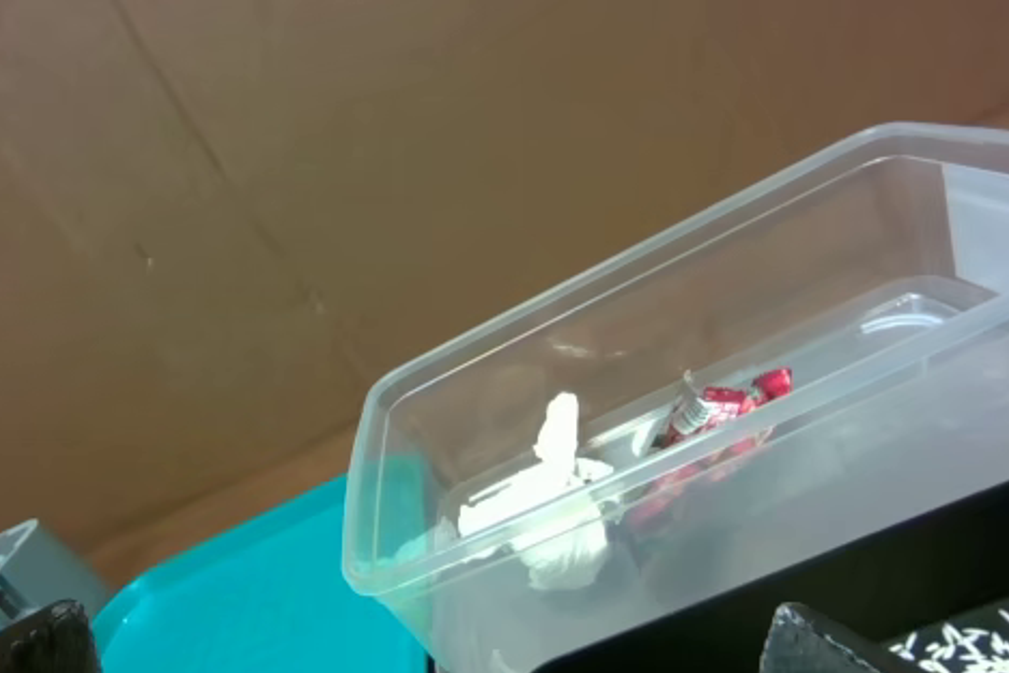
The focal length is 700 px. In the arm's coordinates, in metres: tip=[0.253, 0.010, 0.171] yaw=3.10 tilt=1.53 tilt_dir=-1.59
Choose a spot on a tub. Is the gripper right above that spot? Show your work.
Tub: at (648, 409)
Going straight down, the gripper lands: below the picture
Error right in the picture ≈ 0.051 m
Error up in the picture ≈ 0.301 m
Picture right, in the arm's axes = (cos(yaw), sin(yaw)) = (cos(3.10), sin(3.10)) = (-0.999, 0.042)
Picture up, in the arm's axes = (-sin(yaw), cos(yaw)) = (-0.042, -0.999)
Move = error right * picture right + error up * picture up = 0.051 * (-0.999, 0.042) + 0.301 * (-0.042, -0.999) = (-0.064, -0.299) m
New position = tip + move = (0.253, 0.010) + (-0.064, -0.299) = (0.189, -0.289) m
Distance to move = sqrt((-0.064)^2 + (-0.299)^2) = 0.306 m
Lined up (within 0.02 m)? 0.306 >= 0.02, so no
